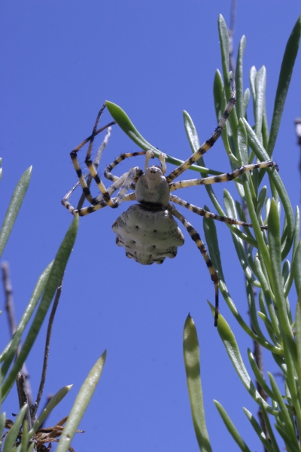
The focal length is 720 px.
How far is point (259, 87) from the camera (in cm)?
21.5
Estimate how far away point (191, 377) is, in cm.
16.2
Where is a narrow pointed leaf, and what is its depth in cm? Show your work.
Location: (238, 360)
Opposite edges: (208, 303), (271, 413)
Span in the image = √((271 - 208)² + (413 - 303)²) = 127 px
Real span ≈ 3.1 cm
Distance = focal length · real span / span in the image = 720 · 3.1 / 127 = 17.6 cm
